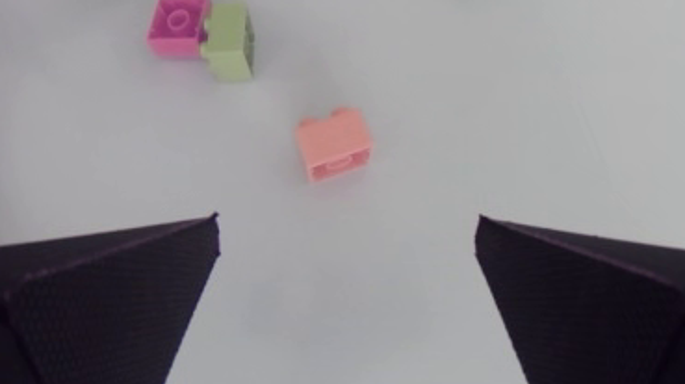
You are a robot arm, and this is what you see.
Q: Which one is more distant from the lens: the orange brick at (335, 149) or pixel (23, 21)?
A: Between the orange brick at (335, 149) and pixel (23, 21), the one lying at greater depth is pixel (23, 21).
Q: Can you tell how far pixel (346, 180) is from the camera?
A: From the look of it, pixel (346, 180) is 21.2 cm from the camera.
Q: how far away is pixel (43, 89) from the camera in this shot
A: From where the picture was taken, pixel (43, 89) is about 22.0 cm away.
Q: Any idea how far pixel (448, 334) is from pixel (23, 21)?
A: A straight line from pixel (448, 334) to pixel (23, 21) would be 35.1 cm long.
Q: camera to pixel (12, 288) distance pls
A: The distance between the lens and pixel (12, 288) is 4.3 cm.
